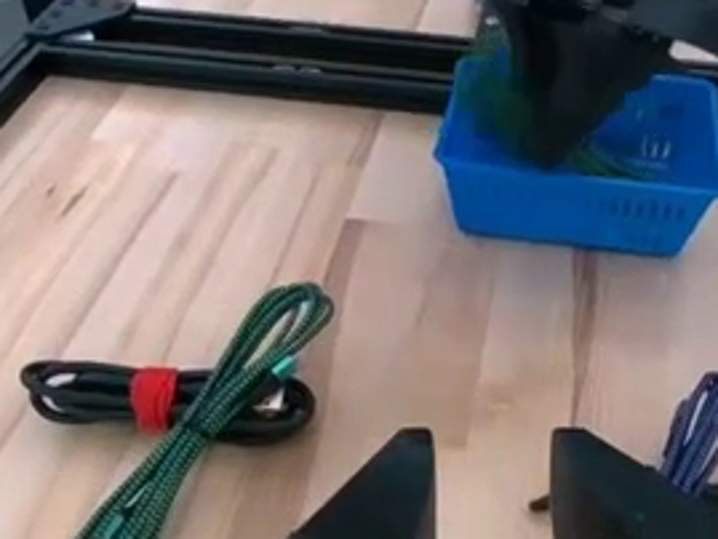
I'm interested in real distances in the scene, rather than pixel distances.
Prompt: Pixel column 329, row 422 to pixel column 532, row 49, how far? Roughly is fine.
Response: 21cm

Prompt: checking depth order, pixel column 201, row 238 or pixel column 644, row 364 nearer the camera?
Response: pixel column 644, row 364

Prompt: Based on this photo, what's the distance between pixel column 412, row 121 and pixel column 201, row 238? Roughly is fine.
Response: 17cm

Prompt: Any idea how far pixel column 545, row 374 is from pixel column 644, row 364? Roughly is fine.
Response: 5cm

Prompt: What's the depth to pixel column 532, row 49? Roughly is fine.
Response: 43cm

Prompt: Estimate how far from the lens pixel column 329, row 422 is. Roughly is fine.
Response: 40cm

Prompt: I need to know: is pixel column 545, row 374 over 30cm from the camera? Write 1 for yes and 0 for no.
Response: 1

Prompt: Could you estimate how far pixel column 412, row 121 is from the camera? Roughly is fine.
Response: 58cm

